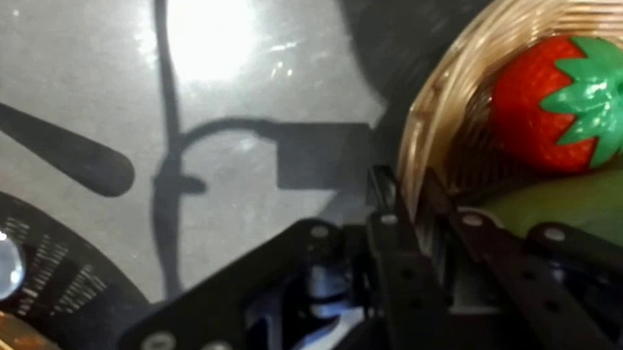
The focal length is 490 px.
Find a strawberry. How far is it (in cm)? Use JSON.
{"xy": [568, 94], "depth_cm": 16.4}
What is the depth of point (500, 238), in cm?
12.1
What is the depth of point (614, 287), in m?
0.107
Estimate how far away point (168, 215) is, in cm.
21.6
